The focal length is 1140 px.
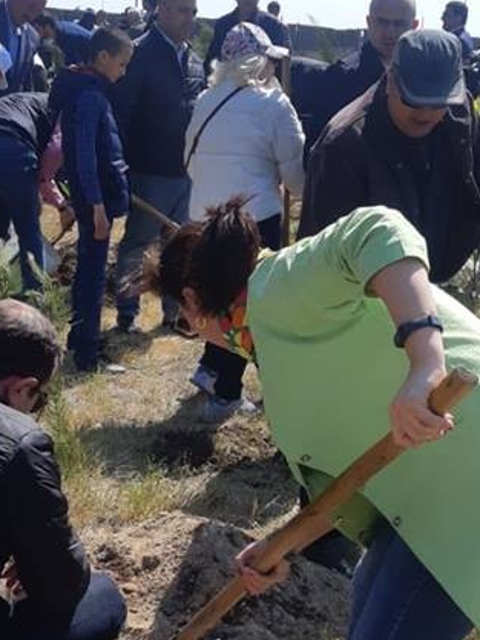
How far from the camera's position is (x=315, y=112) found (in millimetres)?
8232

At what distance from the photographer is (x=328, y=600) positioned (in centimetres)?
395

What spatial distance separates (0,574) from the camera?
2601mm

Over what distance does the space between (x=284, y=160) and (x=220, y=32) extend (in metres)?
5.88

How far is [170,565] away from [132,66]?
3779mm

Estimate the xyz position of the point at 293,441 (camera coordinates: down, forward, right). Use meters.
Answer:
(0.26, 2.47, 0.12)

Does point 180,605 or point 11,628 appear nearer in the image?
point 11,628

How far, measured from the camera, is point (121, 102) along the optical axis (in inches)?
270

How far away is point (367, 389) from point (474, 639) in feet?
6.11

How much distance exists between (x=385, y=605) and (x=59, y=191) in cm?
648

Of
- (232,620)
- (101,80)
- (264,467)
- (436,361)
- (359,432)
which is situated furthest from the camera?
(101,80)

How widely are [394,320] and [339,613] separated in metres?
2.12

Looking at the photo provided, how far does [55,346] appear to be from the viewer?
2720mm

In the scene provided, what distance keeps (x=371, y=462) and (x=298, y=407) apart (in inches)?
13.4

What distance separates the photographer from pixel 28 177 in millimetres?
6605

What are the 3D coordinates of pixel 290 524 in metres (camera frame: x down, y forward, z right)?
(0.44, 2.42, 0.11)

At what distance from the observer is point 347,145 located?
4092 mm

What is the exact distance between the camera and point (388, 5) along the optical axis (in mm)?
5997

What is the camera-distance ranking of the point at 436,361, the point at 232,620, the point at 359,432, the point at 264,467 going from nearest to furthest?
the point at 436,361
the point at 359,432
the point at 232,620
the point at 264,467

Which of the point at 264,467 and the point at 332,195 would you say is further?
the point at 264,467

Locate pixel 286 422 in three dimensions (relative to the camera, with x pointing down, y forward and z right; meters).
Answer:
(0.22, 2.45, 0.10)

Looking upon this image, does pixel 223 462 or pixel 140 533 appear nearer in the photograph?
pixel 140 533

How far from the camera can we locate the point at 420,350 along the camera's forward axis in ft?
6.48
